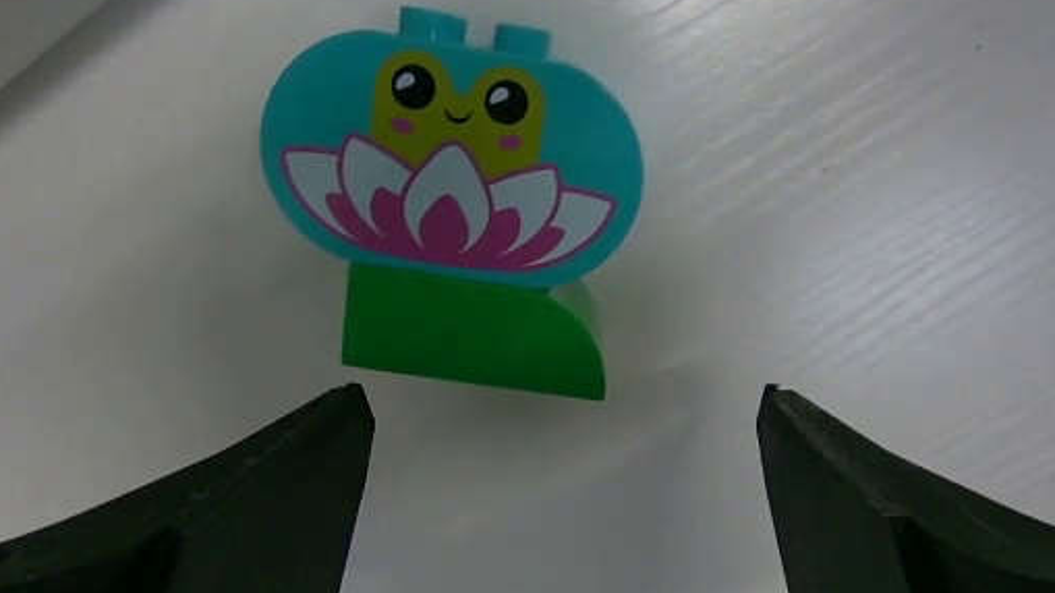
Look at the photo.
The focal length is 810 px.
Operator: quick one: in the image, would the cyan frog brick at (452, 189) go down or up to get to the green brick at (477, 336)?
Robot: Down
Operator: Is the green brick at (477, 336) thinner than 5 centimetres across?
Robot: Yes
